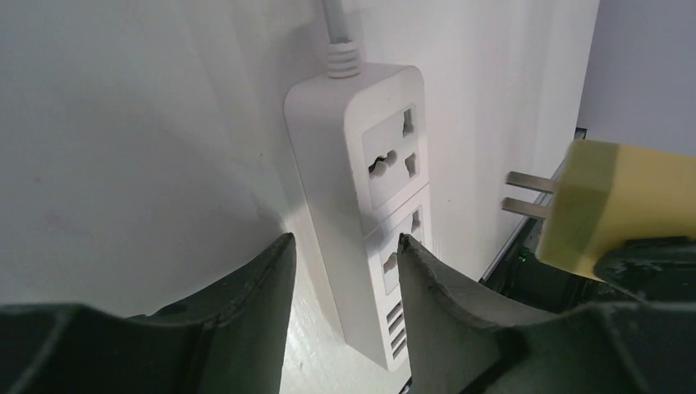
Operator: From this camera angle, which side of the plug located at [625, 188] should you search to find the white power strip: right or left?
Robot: Left
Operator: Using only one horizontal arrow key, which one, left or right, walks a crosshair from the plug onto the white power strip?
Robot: Left
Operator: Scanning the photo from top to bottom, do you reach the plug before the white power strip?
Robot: No
